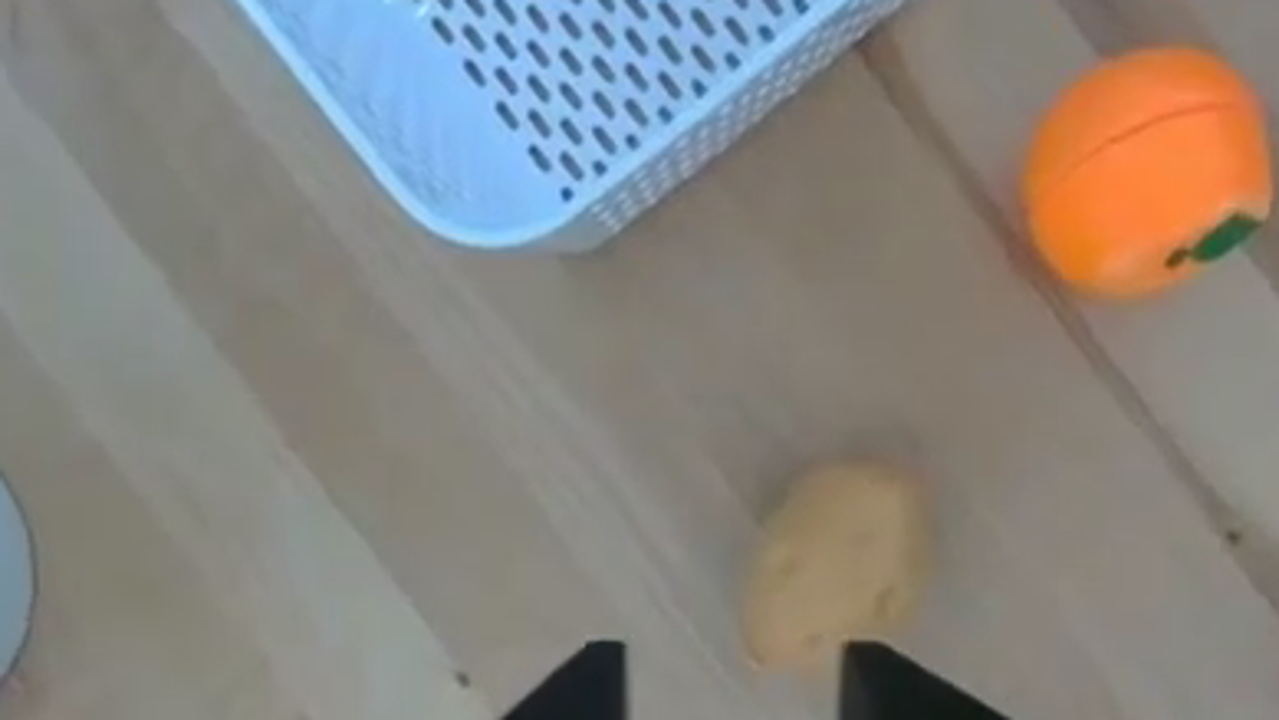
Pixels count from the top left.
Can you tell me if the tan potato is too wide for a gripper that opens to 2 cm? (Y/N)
Y
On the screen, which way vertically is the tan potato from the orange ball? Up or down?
down
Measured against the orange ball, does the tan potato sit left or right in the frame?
left
